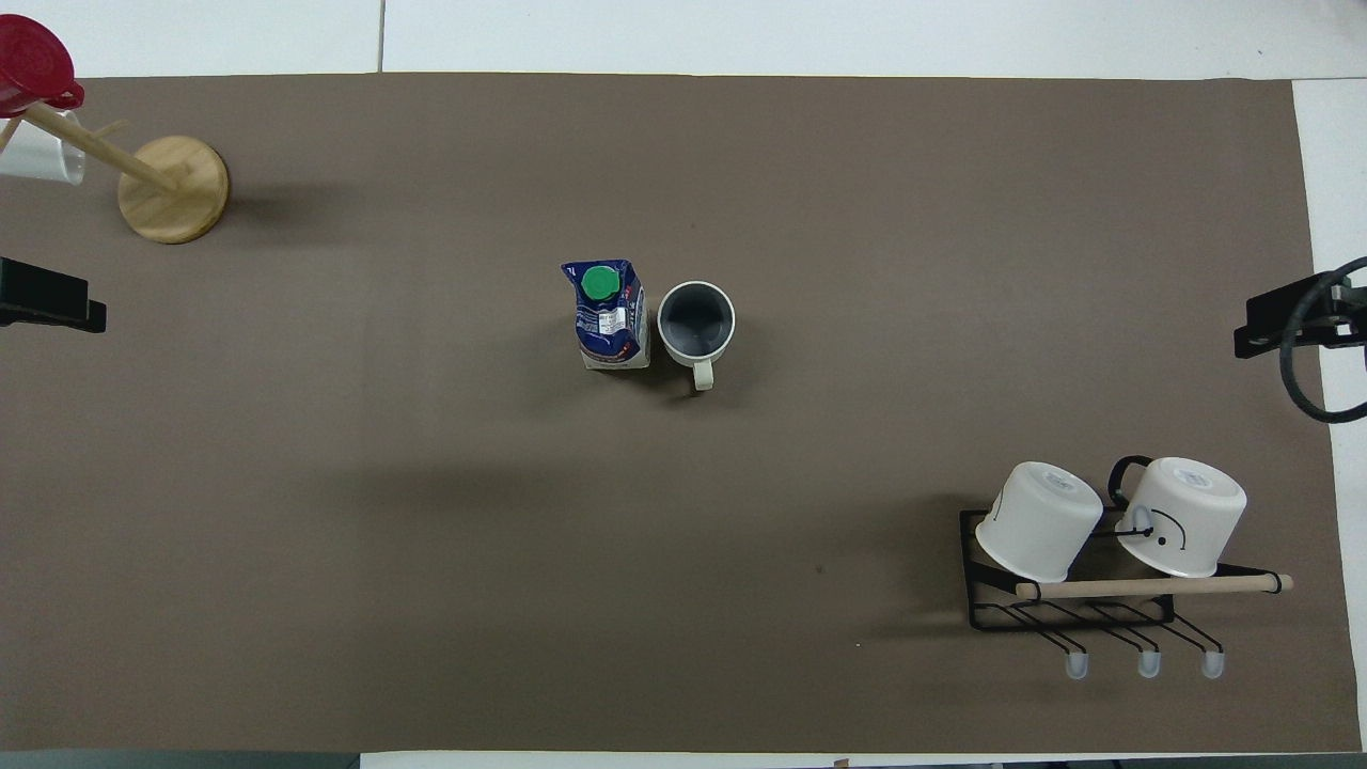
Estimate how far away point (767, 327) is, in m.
0.86
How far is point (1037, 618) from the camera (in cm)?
81.7
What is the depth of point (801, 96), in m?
0.89
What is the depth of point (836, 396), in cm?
85.1
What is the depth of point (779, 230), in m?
0.88
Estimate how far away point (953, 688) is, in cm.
81.9
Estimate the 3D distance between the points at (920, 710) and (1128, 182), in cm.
67.0
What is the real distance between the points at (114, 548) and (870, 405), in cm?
88.7
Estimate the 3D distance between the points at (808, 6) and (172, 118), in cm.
79.5
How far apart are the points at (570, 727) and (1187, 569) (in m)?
0.66
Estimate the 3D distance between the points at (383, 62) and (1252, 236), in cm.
107.6
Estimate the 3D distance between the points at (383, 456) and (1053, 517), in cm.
71.1
